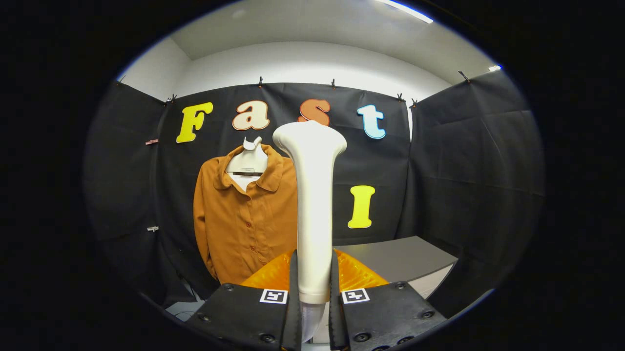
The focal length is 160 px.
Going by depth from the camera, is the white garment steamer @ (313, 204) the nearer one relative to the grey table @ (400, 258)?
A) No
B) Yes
B
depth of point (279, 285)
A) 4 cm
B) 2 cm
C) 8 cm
C
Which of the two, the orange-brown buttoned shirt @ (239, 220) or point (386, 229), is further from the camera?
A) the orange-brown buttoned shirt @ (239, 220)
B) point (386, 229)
B
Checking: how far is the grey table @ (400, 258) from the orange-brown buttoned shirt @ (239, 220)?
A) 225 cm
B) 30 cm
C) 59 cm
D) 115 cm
C
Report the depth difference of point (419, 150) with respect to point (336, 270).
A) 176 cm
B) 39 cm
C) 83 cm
C
